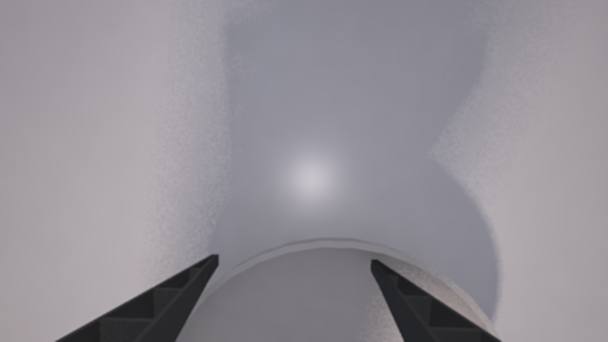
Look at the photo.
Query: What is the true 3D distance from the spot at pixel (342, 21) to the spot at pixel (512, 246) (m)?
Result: 0.17 metres
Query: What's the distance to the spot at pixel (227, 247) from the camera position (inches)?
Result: 7 inches
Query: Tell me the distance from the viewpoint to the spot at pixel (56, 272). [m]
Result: 0.18 metres
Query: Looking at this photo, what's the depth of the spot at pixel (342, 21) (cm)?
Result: 17 centimetres
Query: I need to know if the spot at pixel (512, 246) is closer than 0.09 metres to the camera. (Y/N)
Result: N
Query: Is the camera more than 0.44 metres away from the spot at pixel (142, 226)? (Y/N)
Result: N
